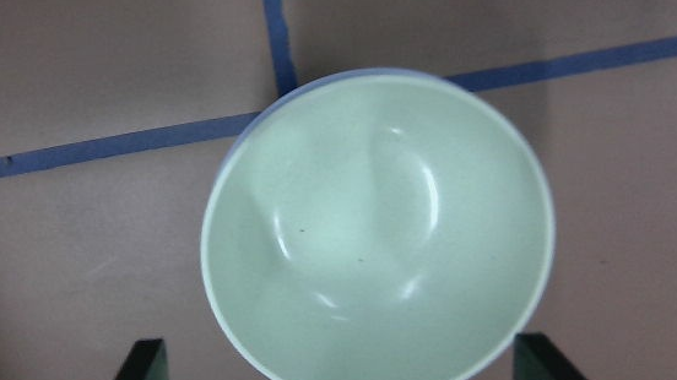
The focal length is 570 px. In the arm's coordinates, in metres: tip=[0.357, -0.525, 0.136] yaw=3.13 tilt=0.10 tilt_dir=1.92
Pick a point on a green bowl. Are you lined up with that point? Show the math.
Green bowl: pixel (378, 229)
Where the gripper would land: (309, 209)
Error right in the picture: about 0.035 m
Error up in the picture: about -0.014 m
Picture right, in the arm's axes = (cos(yaw), sin(yaw)) = (cos(3.13), sin(3.13)) = (-1.000, 0.012)
Picture up, in the arm's axes = (-sin(yaw), cos(yaw)) = (-0.012, -1.000)
Move = error right * picture right + error up * picture up = 0.035 * (-1.000, 0.012) + (-0.014) * (-0.012, -1.000) = (-0.035, 0.014) m
Goal = tip + move = (0.357, -0.525) + (-0.035, 0.014) = (0.322, -0.511) m
Length of the move = sqrt((-0.035)^2 + 0.014^2) = 0.038 m
Lined up (within 0.02 m)? 0.038 >= 0.02, so no
